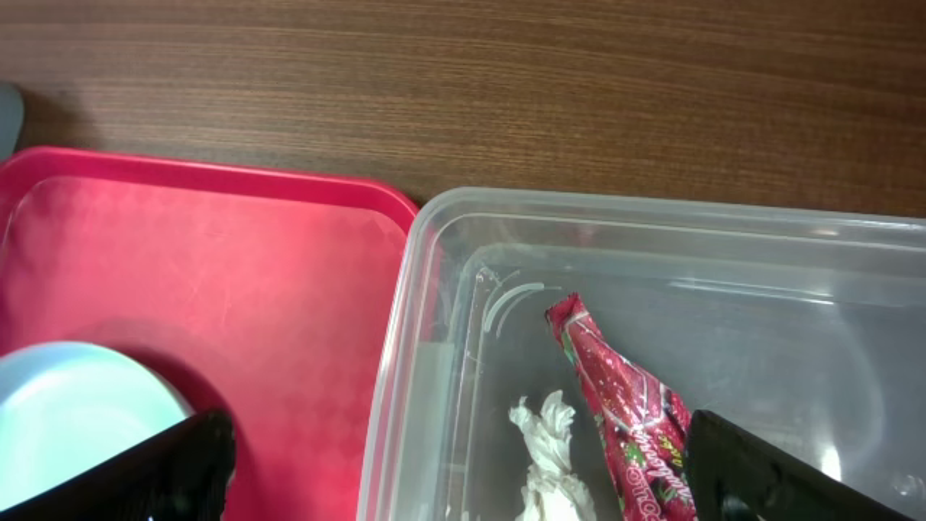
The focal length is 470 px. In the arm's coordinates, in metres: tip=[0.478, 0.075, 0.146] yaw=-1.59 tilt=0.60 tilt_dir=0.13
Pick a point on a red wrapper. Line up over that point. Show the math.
Red wrapper: pixel (641, 413)
Going straight down, the gripper lands at: (489, 375)
Error right in the image: about 0.070 m
Error up in the image: about -0.015 m
Image right, in the arm's axes = (cos(yaw), sin(yaw)) = (cos(-1.59), sin(-1.59)) = (-0.019, -1.000)
Image up, in the arm's axes = (-sin(yaw), cos(yaw)) = (1.000, -0.019)
Move = error right * image right + error up * image up = 0.070 * (-0.019, -1.000) + (-0.015) * (1.000, -0.019) = (-0.016, -0.070) m
Goal = tip + move = (0.478, 0.075) + (-0.016, -0.070) = (0.462, 0.005) m
Distance to move = sqrt((-0.016)^2 + (-0.070)^2) = 0.072 m
Lined up before the move (within 0.02 m)? 0.072 >= 0.02, so no
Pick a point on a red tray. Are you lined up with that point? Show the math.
Red tray: pixel (213, 268)
Going straight down, the gripper lands at: (489, 375)
Error right in the image: about -0.162 m
Error up in the image: about 0.057 m
Image right, in the arm's axes = (cos(yaw), sin(yaw)) = (cos(-1.59), sin(-1.59)) = (-0.019, -1.000)
Image up, in the arm's axes = (-sin(yaw), cos(yaw)) = (1.000, -0.019)
Move = error right * image right + error up * image up = -0.162 * (-0.019, -1.000) + 0.057 * (1.000, -0.019) = (0.060, 0.161) m
Goal = tip + move = (0.478, 0.075) + (0.060, 0.161) = (0.538, 0.236) m
Distance to move = sqrt(0.060^2 + 0.161^2) = 0.172 m
Lined up (within 0.02 m)? 0.172 >= 0.02, so no
